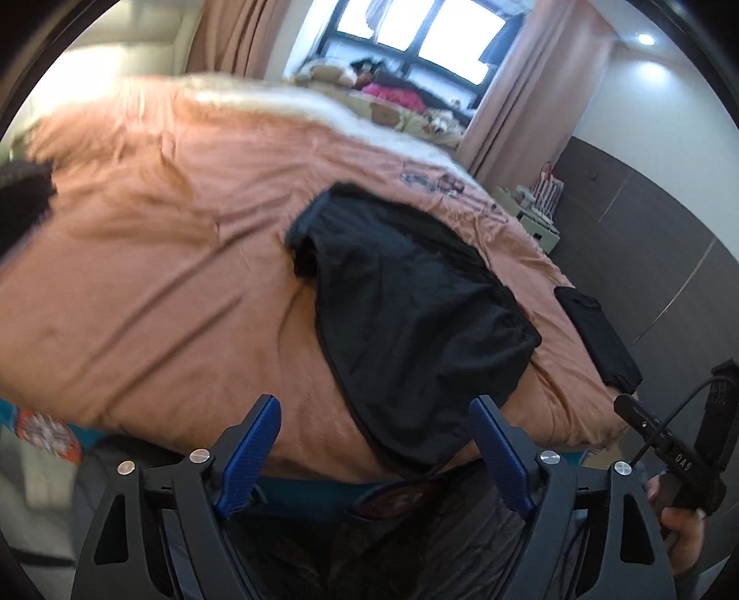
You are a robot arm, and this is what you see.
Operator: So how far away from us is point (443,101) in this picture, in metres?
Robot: 1.436 m.
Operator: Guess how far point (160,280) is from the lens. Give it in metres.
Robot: 0.230 m.
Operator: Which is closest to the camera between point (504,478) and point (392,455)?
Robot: Point (504,478).
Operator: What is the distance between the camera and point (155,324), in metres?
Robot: 0.195 m.
